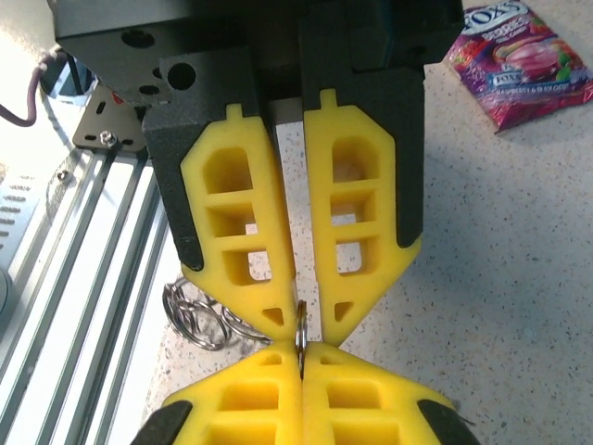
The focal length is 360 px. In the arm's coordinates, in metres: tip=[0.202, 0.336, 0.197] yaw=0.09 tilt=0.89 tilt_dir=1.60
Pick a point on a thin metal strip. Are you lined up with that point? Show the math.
Thin metal strip: pixel (50, 285)
Going straight down, the gripper lands at: (286, 382)
Offset right in the picture ≈ -0.187 m
Offset up in the picture ≈ 0.071 m
Picture right, in the arm's axes = (cos(yaw), sin(yaw)) = (cos(0.09), sin(0.09)) = (0.996, 0.090)
Picture up, in the arm's axes = (-sin(yaw), cos(yaw)) = (-0.090, 0.996)
Move = offset right * picture right + offset up * picture up = -0.187 * (0.996, 0.090) + 0.071 * (-0.090, 0.996) = (-0.193, 0.054) m
Target = tip + move = (0.202, 0.336) + (-0.193, 0.054) = (0.009, 0.390) m
Length of the move = sqrt((-0.193)^2 + 0.054^2) = 0.200 m
Lined up (within 0.02 m)? 0.200 >= 0.02, so no
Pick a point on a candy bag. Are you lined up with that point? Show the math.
Candy bag: pixel (522, 71)
Going straight down, the gripper lands at: (286, 382)
Offset right in the picture ≈ 0.229 m
Offset up in the picture ≈ 0.277 m
Picture right, in the arm's axes = (cos(yaw), sin(yaw)) = (cos(0.09), sin(0.09)) = (0.996, 0.090)
Picture up, in the arm's axes = (-sin(yaw), cos(yaw)) = (-0.090, 0.996)
Move = offset right * picture right + offset up * picture up = 0.229 * (0.996, 0.090) + 0.277 * (-0.090, 0.996) = (0.203, 0.297) m
Target = tip + move = (0.202, 0.336) + (0.203, 0.297) = (0.405, 0.633) m
Length of the move = sqrt(0.203^2 + 0.297^2) = 0.360 m
Lined up (within 0.02 m)? 0.360 >= 0.02, so no
